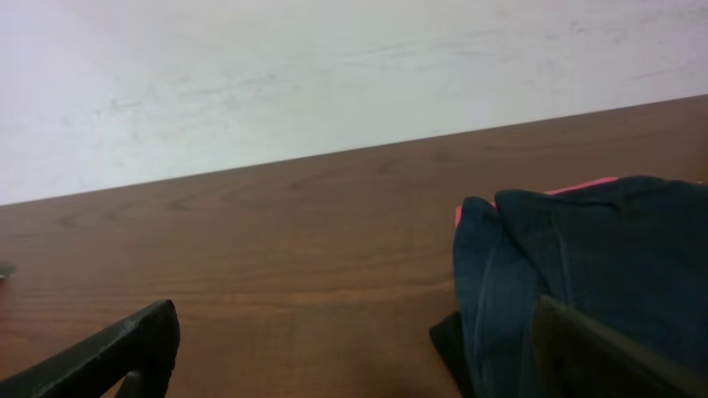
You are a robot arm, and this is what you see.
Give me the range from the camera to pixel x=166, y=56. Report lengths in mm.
~550 mm
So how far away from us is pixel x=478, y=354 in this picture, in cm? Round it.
~24 cm
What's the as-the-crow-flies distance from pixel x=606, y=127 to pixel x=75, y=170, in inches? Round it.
~35 in
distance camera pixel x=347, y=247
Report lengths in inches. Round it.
~16 in
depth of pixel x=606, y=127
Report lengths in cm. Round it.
~53 cm
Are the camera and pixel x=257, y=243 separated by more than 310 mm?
yes
